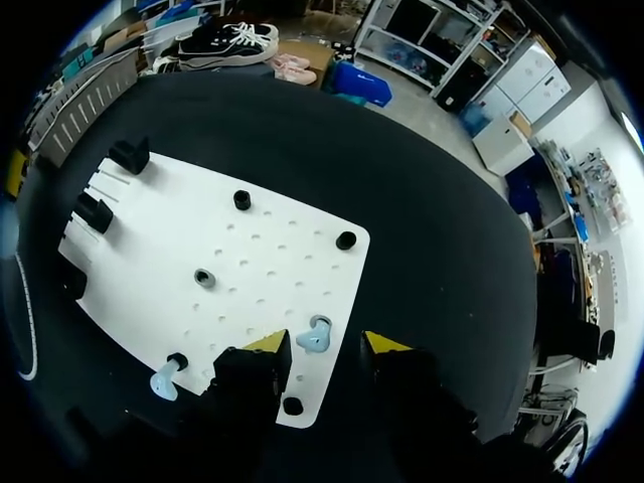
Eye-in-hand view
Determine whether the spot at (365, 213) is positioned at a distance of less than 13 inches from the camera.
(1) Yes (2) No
1
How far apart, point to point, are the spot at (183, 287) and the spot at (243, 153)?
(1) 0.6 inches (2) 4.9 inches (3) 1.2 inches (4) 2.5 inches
2
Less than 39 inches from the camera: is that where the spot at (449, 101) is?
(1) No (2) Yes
1
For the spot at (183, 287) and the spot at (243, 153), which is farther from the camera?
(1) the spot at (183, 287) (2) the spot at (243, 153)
2
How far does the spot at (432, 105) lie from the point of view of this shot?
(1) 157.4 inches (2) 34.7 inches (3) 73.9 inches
3
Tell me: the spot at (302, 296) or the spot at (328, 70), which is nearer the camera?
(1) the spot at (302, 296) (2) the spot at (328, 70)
1
